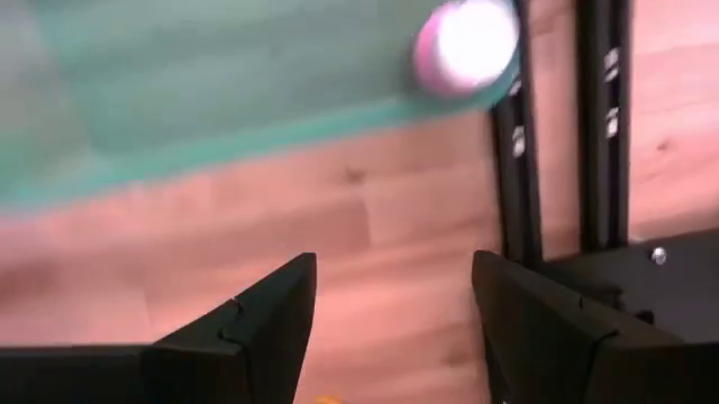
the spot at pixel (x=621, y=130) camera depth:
21.8 cm
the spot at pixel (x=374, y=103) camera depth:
22.6 cm
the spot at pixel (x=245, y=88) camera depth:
22.1 cm
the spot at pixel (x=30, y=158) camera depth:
22.9 cm
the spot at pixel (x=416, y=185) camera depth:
24.2 cm
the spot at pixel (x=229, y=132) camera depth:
22.8 cm
